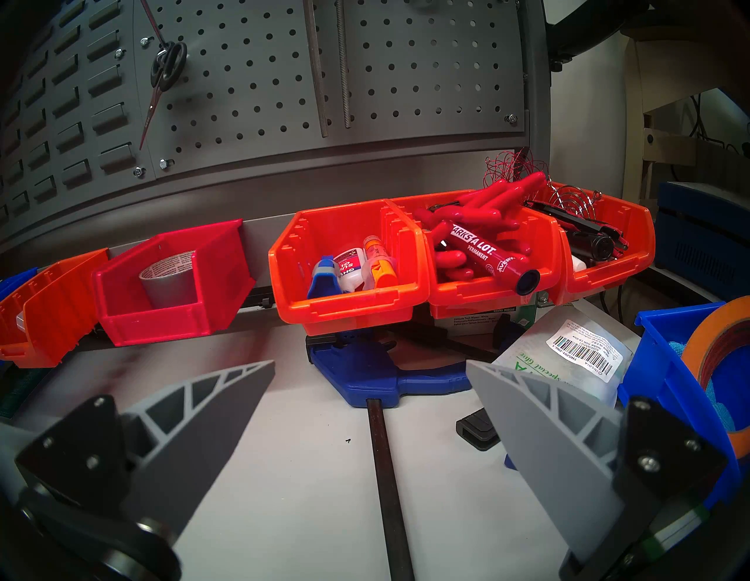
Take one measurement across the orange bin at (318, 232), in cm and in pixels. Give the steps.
True size ≈ 10.2 cm
Edge pixels: (271, 278), (426, 255)
Size in the image = √((426 − 271)² + (278 − 255)²) = 157 px
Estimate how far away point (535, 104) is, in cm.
31.1
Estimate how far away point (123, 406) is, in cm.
26.2
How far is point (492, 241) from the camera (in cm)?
22.4
